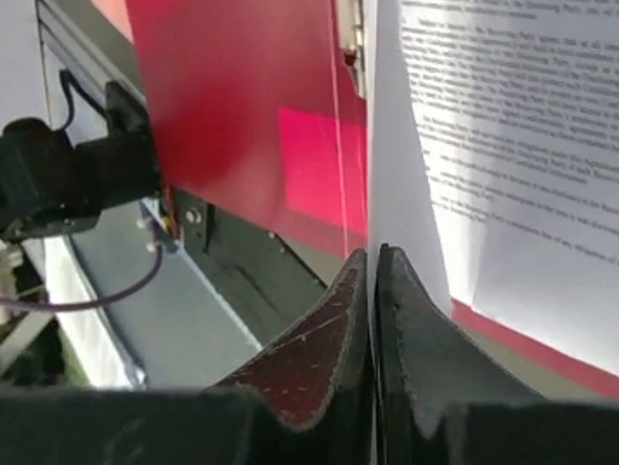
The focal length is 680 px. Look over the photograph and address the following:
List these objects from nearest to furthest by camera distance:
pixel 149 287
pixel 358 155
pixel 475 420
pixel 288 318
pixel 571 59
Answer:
pixel 475 420 → pixel 571 59 → pixel 358 155 → pixel 288 318 → pixel 149 287

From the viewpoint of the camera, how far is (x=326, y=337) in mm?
96

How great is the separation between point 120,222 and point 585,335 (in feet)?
1.96

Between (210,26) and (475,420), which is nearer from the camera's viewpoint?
(475,420)

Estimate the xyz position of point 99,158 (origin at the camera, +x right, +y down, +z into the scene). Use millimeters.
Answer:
(-173, -63, 588)

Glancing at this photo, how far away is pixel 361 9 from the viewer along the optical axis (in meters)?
0.32

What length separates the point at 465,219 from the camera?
0.33 metres

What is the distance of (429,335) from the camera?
0.311 ft

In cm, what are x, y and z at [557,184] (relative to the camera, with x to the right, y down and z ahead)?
(10.5, -2.0, 27.8)

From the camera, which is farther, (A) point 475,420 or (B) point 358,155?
(B) point 358,155

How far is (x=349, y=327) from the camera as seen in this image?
10.0 cm

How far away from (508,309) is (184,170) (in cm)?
32.9

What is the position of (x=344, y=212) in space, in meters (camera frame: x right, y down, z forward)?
(0.022, -0.013, 0.420)

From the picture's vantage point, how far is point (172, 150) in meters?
0.58

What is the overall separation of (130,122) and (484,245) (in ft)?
1.38

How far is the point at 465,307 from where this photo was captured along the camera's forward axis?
353mm

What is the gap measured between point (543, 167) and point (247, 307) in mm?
347

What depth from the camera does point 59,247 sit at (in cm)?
102.4

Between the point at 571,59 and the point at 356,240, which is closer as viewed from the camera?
the point at 571,59

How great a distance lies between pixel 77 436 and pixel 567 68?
0.26 meters

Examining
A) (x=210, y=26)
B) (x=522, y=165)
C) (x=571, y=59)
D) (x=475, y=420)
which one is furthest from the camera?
(x=210, y=26)

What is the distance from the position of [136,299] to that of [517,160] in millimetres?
617

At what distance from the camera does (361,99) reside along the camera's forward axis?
37.0cm
